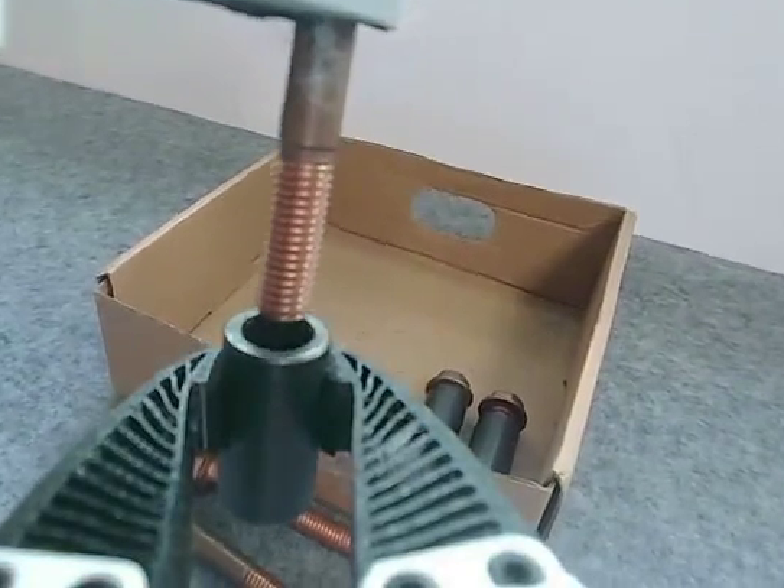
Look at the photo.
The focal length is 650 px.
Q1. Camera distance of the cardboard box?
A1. Close to 360 millimetres.

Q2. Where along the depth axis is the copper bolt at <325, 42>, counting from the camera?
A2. It's roughly 97 millimetres from the lens.

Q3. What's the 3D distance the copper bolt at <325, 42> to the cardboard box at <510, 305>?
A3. approx 290 millimetres

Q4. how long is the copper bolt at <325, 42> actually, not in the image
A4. Probably 50 millimetres.

